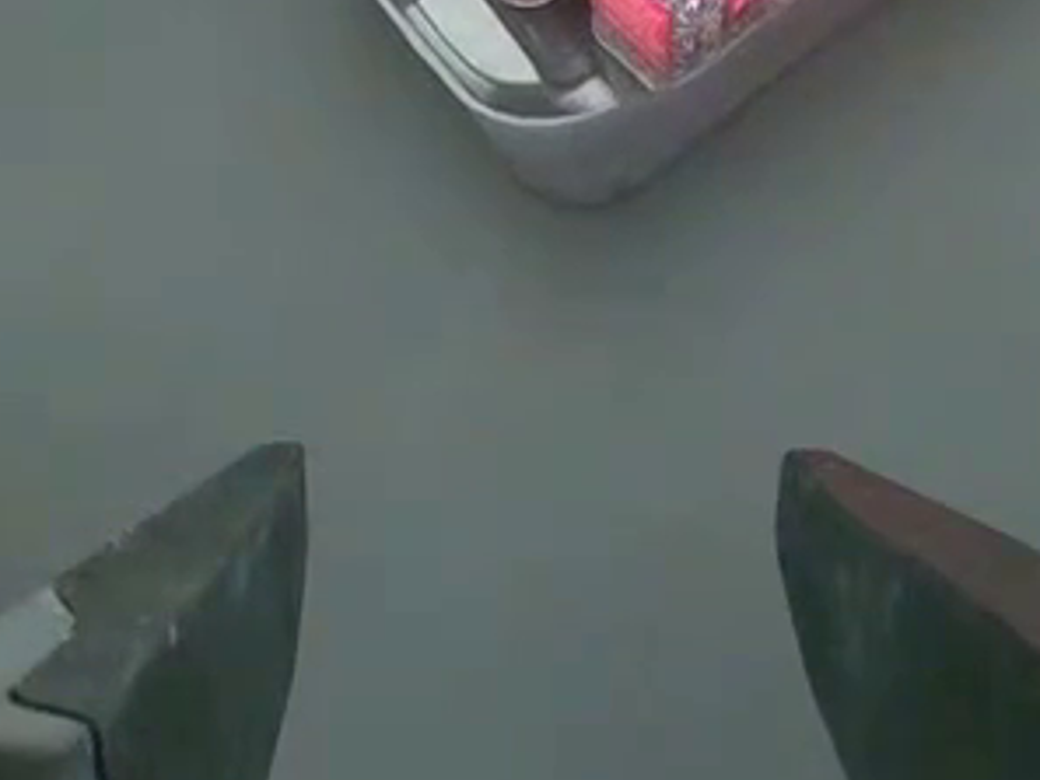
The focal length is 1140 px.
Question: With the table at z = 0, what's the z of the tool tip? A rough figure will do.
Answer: 19 centimetres

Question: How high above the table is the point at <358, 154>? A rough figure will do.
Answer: 0 centimetres

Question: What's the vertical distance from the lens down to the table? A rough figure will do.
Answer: 30 centimetres

